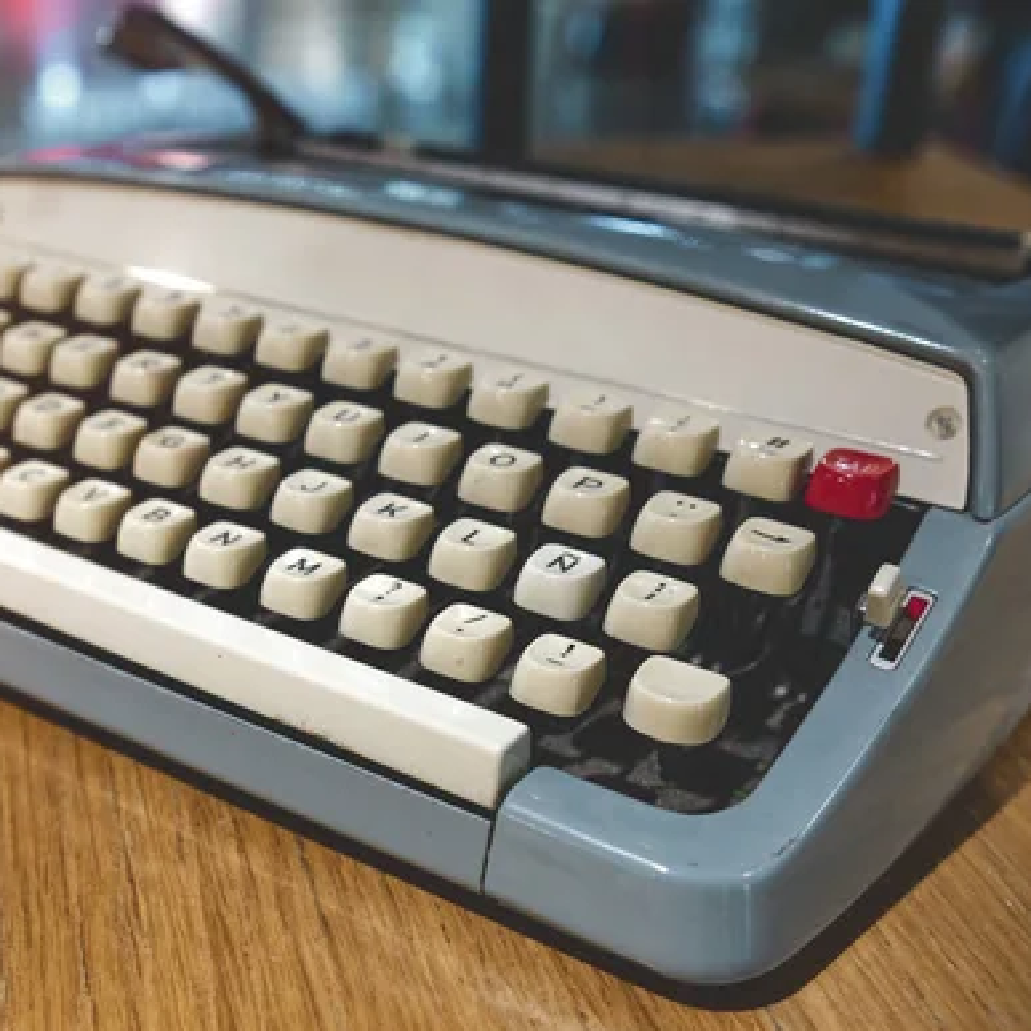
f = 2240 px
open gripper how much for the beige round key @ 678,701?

~0.5 inches

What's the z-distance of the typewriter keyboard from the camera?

~16.3 inches

